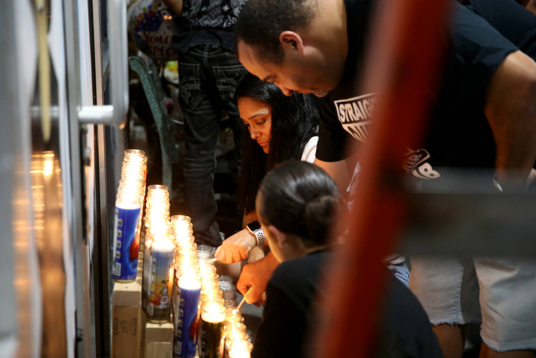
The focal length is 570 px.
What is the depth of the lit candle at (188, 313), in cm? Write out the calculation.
Edge pixels: (188, 269), (184, 357)
Real size ≈ 26.8 cm
Size in the image = √((188 - 184)² + (357 - 269)²) = 88 px
Distance = focal length × real size / size in the image = 570 × 26.8 / 88 = 173.6 cm
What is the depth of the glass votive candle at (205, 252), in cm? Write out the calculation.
Edge pixels: (197, 251), (213, 251)
Real size ≈ 7.3 cm
Size in the image = 213 - 197 = 16 px
Distance = focal length × real size / size in the image = 570 × 7.3 / 16 = 260.1 cm
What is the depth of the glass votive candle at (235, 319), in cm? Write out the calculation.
Edge pixels: (225, 319), (244, 319)
Real size ≈ 6.4 cm
Size in the image = 244 - 225 = 19 px
Distance = focal length × real size / size in the image = 570 × 6.4 / 19 = 192.0 cm
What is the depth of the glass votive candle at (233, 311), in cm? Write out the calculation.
Edge pixels: (224, 311), (241, 311)
Real size ≈ 6.2 cm
Size in the image = 241 - 224 = 17 px
Distance = focal length × real size / size in the image = 570 × 6.2 / 17 = 207.9 cm
